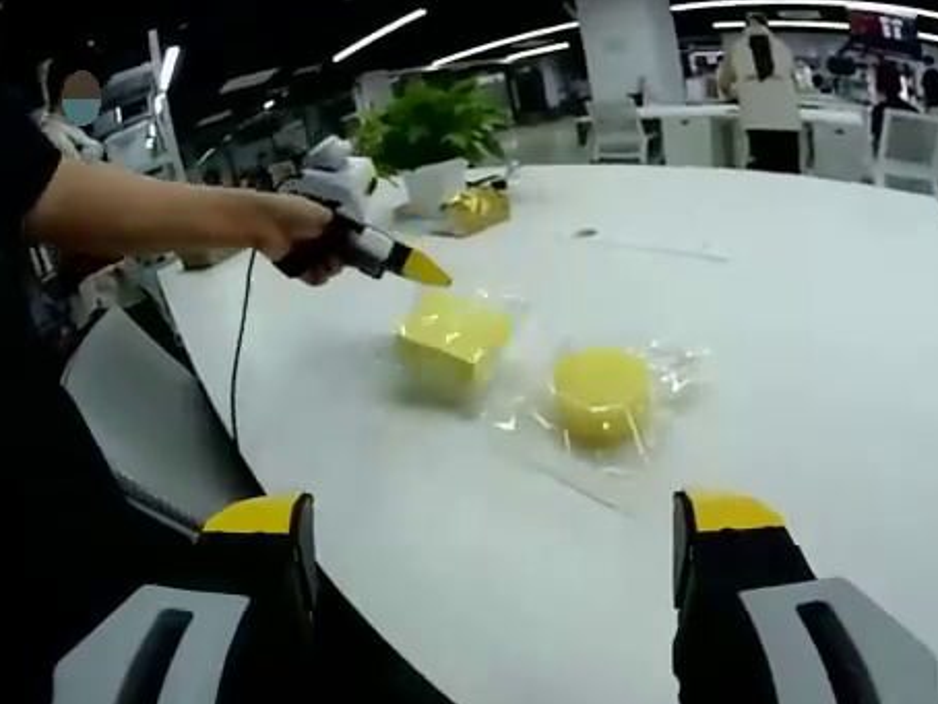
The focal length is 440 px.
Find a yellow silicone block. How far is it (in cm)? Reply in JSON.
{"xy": [600, 385], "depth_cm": 30.7}
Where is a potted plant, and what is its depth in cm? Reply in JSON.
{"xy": [439, 129], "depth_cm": 89.8}
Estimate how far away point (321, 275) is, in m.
0.444
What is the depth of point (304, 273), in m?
0.435
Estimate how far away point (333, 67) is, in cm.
485.8
